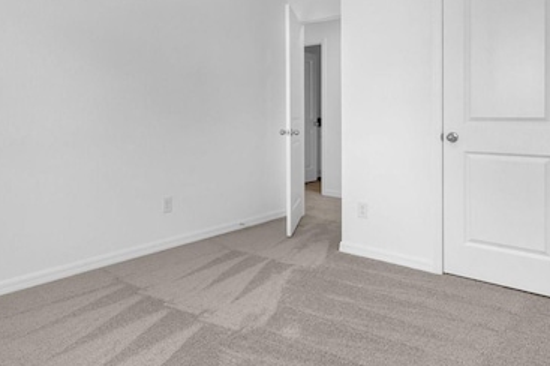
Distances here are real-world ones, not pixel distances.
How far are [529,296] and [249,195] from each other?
2628 mm

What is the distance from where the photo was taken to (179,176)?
4.00 m

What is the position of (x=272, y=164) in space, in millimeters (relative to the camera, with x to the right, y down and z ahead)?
(-35, -219, 4983)

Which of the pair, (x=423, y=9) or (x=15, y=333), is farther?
(x=423, y=9)

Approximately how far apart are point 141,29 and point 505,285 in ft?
10.5

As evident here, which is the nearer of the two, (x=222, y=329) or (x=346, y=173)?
(x=222, y=329)

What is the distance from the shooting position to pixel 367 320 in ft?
8.53

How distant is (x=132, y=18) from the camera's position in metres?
3.46

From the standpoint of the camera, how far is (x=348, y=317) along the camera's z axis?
264cm

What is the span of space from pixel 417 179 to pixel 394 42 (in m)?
1.03

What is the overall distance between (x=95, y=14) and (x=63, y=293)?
76.3 inches

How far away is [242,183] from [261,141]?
1.66 ft

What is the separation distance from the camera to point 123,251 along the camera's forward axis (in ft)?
11.8

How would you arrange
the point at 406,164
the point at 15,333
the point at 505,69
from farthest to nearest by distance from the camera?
the point at 406,164 > the point at 505,69 > the point at 15,333

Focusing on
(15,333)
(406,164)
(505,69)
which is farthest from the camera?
(406,164)

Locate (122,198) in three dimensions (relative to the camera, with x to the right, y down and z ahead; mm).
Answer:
(-1189, 111, 3571)

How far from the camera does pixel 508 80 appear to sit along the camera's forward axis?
9.49 feet

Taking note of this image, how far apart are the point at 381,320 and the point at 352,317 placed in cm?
15

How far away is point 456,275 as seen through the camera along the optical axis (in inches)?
130

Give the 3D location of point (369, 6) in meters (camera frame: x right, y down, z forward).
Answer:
(0.73, -1.37, 3.44)

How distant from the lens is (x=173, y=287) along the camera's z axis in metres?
3.06

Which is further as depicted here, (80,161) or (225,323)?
(80,161)

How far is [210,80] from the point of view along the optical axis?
418cm
